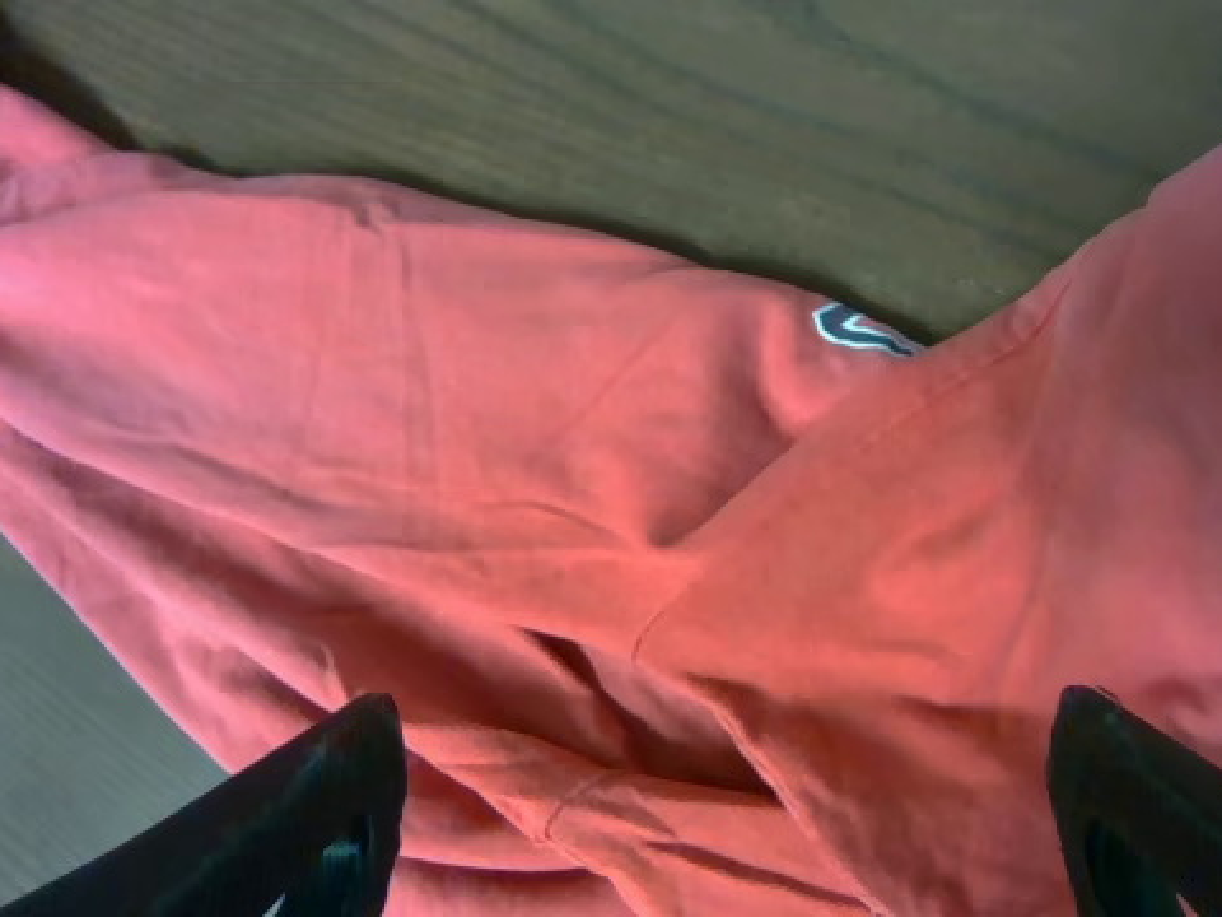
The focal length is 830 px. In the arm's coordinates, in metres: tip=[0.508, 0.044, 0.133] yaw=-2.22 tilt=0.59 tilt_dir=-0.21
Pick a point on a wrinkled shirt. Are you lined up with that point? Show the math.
Wrinkled shirt: at (681, 434)
Going straight down, the gripper lands at: (853, 636)
Error right in the picture ≈ -0.050 m
Error up in the picture ≈ 0.054 m
Picture right, in the arm's axes = (cos(yaw), sin(yaw)) = (cos(-2.22), sin(-2.22)) = (-0.605, -0.797)
Picture up, in the arm's axes = (-sin(yaw), cos(yaw)) = (0.797, -0.605)
Move = error right * picture right + error up * picture up = -0.050 * (-0.605, -0.797) + 0.054 * (0.797, -0.605) = (0.073, 0.007) m
Goal = tip + move = (0.508, 0.044) + (0.073, 0.007) = (0.581, 0.051) m
Distance to move = sqrt(0.073^2 + 0.007^2) = 0.073 m
Lined up (within 0.02 m)? 0.073 >= 0.02, so no
